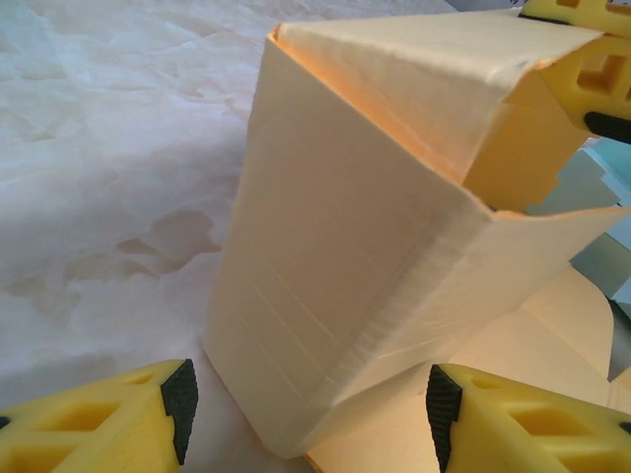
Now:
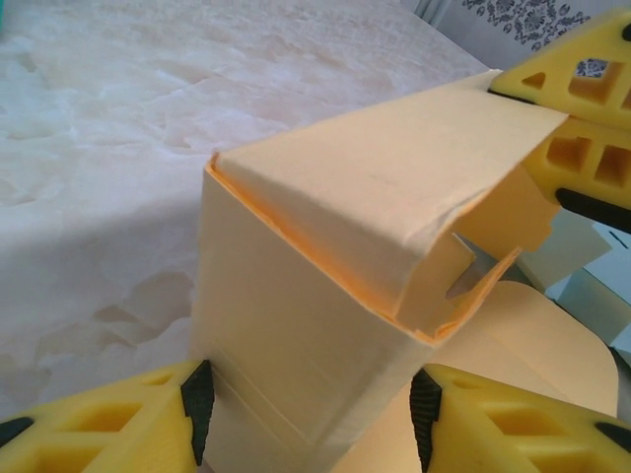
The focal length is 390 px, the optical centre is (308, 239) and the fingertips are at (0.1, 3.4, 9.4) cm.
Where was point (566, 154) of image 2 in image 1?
[594, 83]
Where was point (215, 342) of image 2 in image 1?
[257, 247]
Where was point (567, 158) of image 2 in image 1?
[596, 85]
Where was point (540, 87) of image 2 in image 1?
[575, 6]
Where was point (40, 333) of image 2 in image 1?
[67, 259]
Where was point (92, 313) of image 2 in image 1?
[115, 245]
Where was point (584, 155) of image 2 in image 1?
[616, 78]
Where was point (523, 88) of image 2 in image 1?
[557, 8]
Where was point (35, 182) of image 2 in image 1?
[52, 121]
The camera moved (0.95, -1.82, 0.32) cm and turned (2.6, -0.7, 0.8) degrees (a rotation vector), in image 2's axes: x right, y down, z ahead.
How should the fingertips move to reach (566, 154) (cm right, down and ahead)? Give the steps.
Same point in image 1: (594, 83)
Lens distortion: small
With the camera's turn undone = (594, 83) rotated by (-2.6, 0.7, -0.8) degrees = (594, 98)
Parallax in y = 98 - 154 = -56 px
Pixels from centre = 98 - 239 = -141 px
Depth = (focal length * move down - pixels from centre * move ahead) / parallax = (390 * (-1.82) - (-141) * 0.32) / (-56) = (-709.8 - (-45.12)) / (-56) = -664.68 / (-56) = 11.9 cm
Right of the camera ≈ 8.0 cm
Down from the camera ≈ -2.7 cm
Offset = (right, down, depth) - fingertips = (8.0, -2.7, 11.9) - (0.1, 3.4, 9.4) = (7.9, -6.1, 2.5) cm
If I closed now, would that point be between the fingertips? no
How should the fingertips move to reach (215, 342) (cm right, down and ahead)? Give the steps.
Same point in image 1: (257, 247)
Lens distortion: small
With the camera's turn undone = (257, 247) rotated by (-2.6, 0.7, -0.8) degrees = (262, 265)
Parallax in y = 265 - 342 = -77 px
Pixels from centre = 265 - 239 = 26 px
Depth = (focal length * move down - pixels from centre * move ahead) / parallax = (390 * (-1.82) - 26 * 0.32) / (-77) = (-709.8 - 8.32) / (-77) = -718.12 / (-77) = 9.3 cm
Right of the camera = (x - centre x) * depth / focal length = (215 - 308) * 9.3 / 390 = -2.2 cm
Down from the camera = (y - centre y) * depth / focal length = (342 - 239) * 9.3 / 390 = 2.5 cm
Offset = (right, down, depth) - fingertips = (-2.2, 2.5, 9.3) - (0.1, 3.4, 9.4) = (-2.3, -0.9, -0.1) cm
If I closed now, would that point be between the fingertips? maybe
